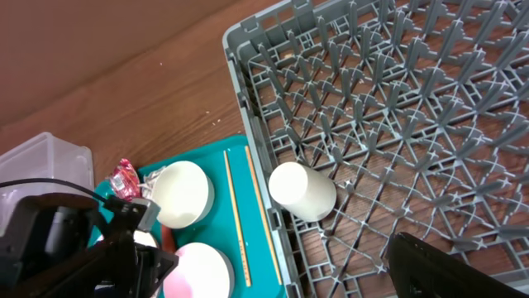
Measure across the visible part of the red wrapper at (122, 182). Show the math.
True size ≈ 6.3 cm
Edge pixels: (112, 188), (137, 174)
Apparent size = sqrt((137 - 112)^2 + (188 - 174)^2) = 29 px
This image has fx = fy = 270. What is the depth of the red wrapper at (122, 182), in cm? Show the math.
Depth = focal length * true size / apparent size = 270 * 6.3 / 29 = 58.7 cm
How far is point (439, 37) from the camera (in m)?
0.438
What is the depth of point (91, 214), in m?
0.282
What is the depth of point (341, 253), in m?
0.401
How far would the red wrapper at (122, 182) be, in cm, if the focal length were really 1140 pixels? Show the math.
Depth = focal length * true size / apparent size = 1140 * 6.3 / 29 = 247.7 cm
